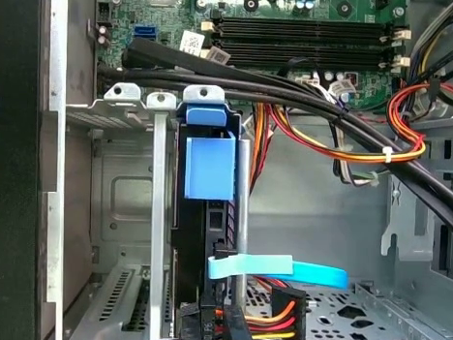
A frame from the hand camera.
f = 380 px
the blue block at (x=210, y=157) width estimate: 2.1 cm.
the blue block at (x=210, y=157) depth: 16.3 cm.
